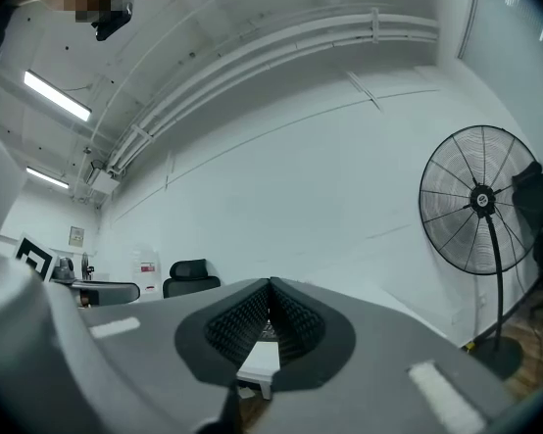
**Question:** How far is the point at <185, 249> from where the picture was taken?
**Answer:** 4.2 ft.

**Question:** Which one is farther, camera-wise: the point at <238, 127> or the point at <236, 232>?
**Answer:** The point at <238, 127>.

**Question:** depth check: the point at <225, 137> vs the point at <320, 118>, which is farther
**Answer:** The point at <225, 137>.

**Question:** Please report the distance between the lens and the point at <241, 268>.
**Answer:** 3.4 ft.

**Question:** Is the point at <285, 109> in excess of 8 ft from the lens? Write 1 for yes and 0 for no.
**Answer:** 0

